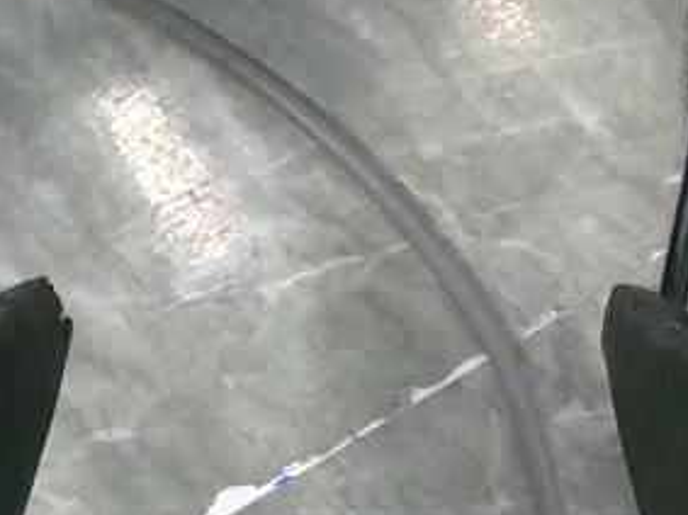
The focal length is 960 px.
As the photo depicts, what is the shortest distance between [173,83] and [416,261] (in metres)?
0.076

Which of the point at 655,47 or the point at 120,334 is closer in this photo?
the point at 655,47

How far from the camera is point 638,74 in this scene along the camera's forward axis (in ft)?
0.739

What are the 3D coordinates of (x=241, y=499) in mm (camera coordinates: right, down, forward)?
(-26, 61, 247)

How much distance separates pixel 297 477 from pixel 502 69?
0.372ft

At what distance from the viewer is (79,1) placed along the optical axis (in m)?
0.242

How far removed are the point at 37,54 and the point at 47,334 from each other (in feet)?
0.404

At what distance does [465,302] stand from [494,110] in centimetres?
4.7

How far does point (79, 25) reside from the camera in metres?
0.242

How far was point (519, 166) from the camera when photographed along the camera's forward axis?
0.231m

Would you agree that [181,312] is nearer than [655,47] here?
No

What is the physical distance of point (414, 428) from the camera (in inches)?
9.44

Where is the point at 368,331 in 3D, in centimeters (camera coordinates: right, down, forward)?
(0.6, 1.8, 23.9)

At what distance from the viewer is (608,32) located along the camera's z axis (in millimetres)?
225

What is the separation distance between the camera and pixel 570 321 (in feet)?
0.763

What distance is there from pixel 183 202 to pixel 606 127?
0.348 feet

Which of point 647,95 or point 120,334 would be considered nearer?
point 647,95

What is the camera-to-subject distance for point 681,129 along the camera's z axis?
225 millimetres

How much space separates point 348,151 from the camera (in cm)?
23.5

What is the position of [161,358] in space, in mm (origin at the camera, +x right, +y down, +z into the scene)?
(-46, 25, 247)

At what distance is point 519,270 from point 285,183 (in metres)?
0.061
